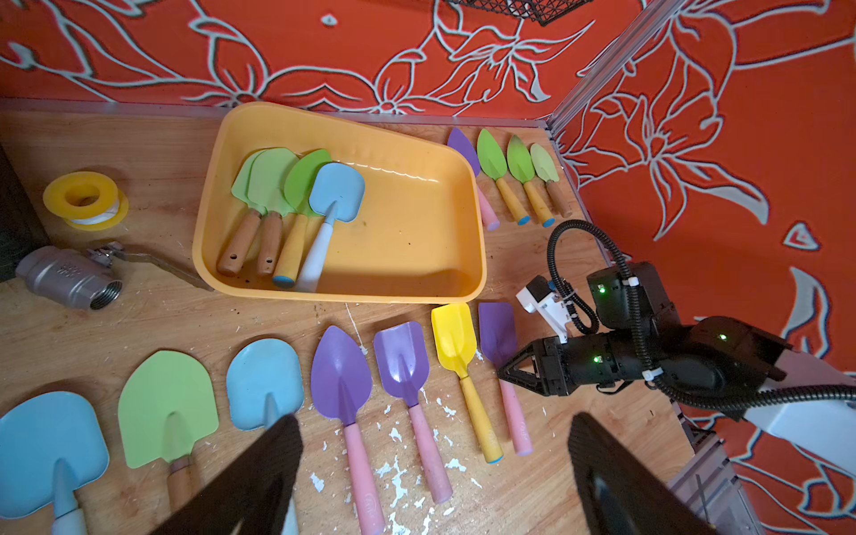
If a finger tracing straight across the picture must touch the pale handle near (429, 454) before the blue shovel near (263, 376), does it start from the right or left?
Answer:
Right
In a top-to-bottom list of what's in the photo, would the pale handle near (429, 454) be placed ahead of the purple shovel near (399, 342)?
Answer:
No
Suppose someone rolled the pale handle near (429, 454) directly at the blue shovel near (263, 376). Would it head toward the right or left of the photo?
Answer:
Left
